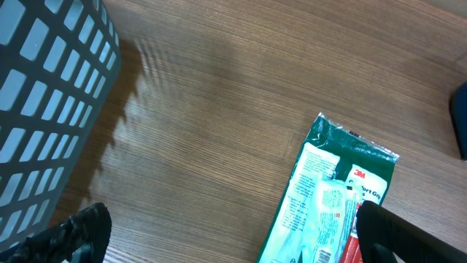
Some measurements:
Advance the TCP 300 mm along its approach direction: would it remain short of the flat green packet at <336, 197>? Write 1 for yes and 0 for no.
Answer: 0
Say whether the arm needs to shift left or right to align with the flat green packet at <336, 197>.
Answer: right
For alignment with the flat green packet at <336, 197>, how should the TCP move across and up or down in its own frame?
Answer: 123 mm right / 124 mm down
